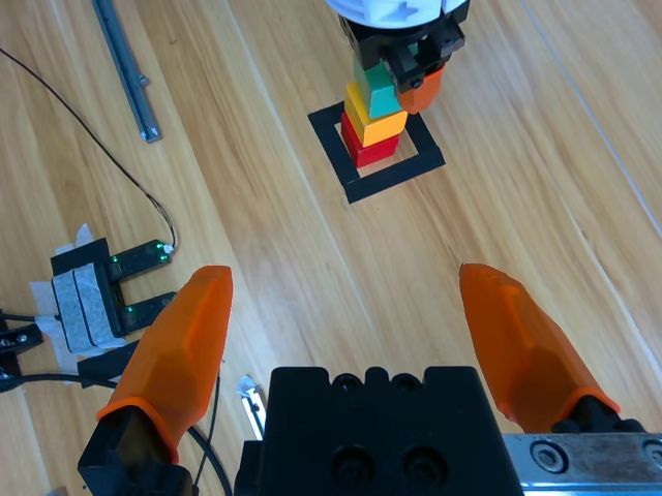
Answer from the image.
the metal rail at (125, 68)-the spot at pixel (405, 417) closer to camera: The spot at pixel (405, 417)
the spot at pixel (259, 316) z-depth: 374 mm
depth of the spot at pixel (223, 466): 352 mm
depth to the spot at pixel (660, 138): 394 mm
